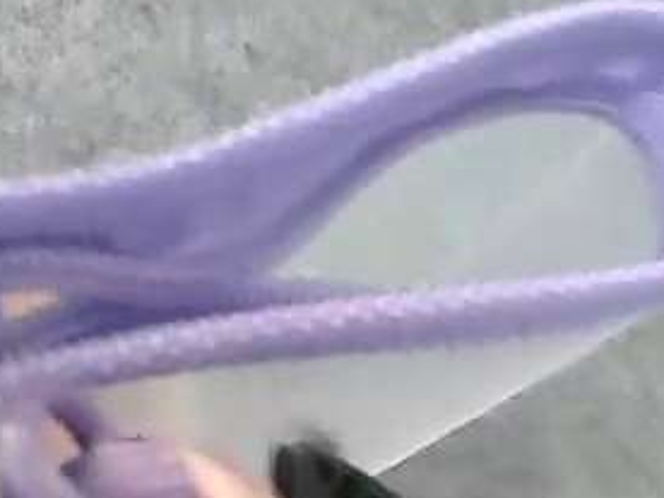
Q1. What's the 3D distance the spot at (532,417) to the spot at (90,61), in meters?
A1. roughly 0.186 meters

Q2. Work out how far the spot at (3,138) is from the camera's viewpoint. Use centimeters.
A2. roughly 31.4 centimeters

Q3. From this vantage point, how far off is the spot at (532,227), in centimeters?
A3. roughly 39.4 centimeters

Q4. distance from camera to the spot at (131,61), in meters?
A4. roughly 0.340 meters

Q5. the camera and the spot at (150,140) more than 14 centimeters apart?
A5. yes

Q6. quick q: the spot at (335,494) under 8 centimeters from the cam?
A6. no

